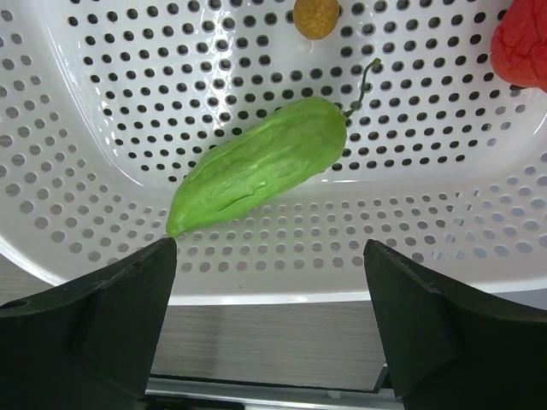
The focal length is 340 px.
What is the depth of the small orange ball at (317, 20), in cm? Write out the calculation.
Real span ≈ 2.2 cm
Opposite edges: (294, 20), (337, 20)
Span in pixels = 337 - 294 = 43 px
Distance = focal length · real span / span in pixels = 340 · 2.2 / 43 = 17.4 cm
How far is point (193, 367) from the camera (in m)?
0.395
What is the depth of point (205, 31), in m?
0.191
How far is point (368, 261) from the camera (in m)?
0.141
